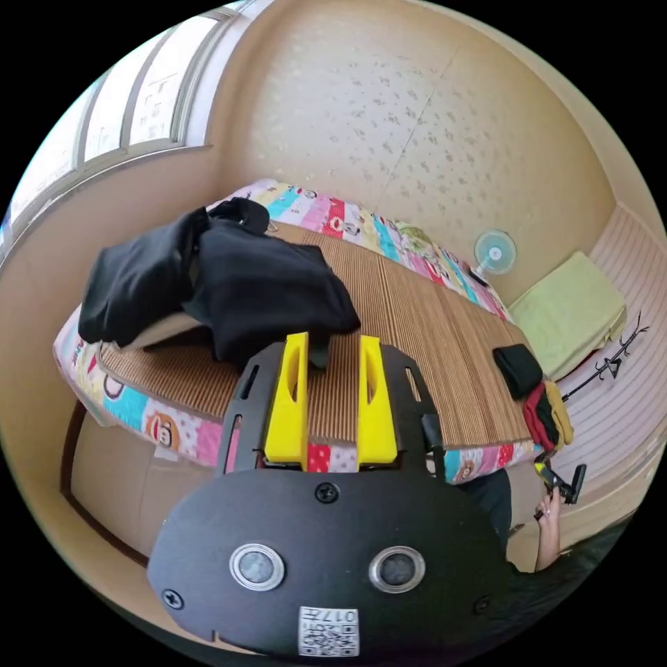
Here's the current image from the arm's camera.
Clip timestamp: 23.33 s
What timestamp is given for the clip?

The clip timestamp is 23.33 s.

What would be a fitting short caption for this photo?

Gripper facing clothes on a bed

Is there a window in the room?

Yes, there is a window at the upper left.

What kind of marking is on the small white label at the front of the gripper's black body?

A QR code with printed characters

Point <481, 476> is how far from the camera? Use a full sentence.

In this image, the depth of point <481, 476> is roughly 41.5 cm.

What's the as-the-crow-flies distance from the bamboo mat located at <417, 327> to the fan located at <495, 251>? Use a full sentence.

distance from the bamboo mat located at <417, 327> to the fan located at <495, 251> is roughly 132.5 cm

